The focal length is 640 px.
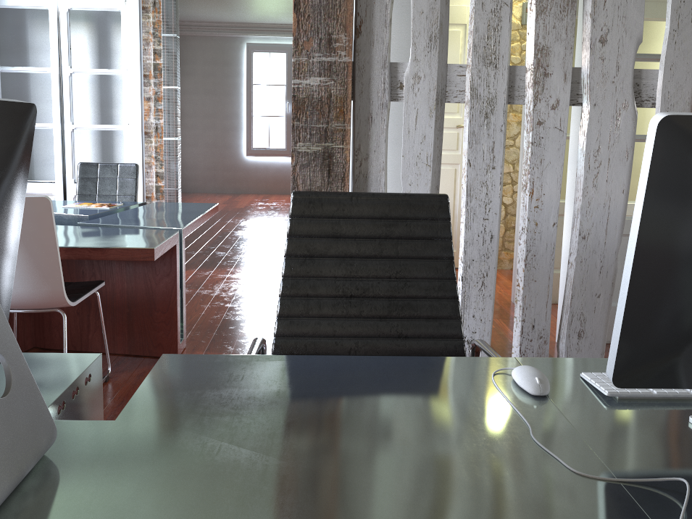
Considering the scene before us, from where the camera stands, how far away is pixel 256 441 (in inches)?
37.4

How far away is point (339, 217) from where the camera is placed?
1.67m

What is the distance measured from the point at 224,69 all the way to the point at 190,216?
8.16 m

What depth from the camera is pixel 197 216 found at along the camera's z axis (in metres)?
3.80

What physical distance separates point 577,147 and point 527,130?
1.60 meters

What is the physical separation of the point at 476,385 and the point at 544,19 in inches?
49.7

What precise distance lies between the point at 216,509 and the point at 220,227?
276 inches

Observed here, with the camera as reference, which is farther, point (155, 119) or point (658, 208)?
point (155, 119)

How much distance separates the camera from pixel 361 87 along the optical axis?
193 centimetres

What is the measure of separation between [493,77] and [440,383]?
3.71 feet

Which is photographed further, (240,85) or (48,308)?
(240,85)

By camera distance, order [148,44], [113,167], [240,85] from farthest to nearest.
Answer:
1. [240,85]
2. [148,44]
3. [113,167]

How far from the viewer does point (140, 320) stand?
3.33 m

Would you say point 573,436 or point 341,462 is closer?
point 341,462

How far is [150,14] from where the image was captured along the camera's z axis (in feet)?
15.9

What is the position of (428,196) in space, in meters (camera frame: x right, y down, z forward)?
(0.22, -0.17, 1.68)

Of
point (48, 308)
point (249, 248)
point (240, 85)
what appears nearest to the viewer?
point (48, 308)

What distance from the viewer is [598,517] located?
79 cm

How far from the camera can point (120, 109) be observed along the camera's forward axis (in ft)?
17.5

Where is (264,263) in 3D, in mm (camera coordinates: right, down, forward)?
(-726, 33, 5704)

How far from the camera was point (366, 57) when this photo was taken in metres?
1.91

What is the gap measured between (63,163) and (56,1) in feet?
4.06

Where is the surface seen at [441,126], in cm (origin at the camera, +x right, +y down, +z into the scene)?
(30, -41, 198)
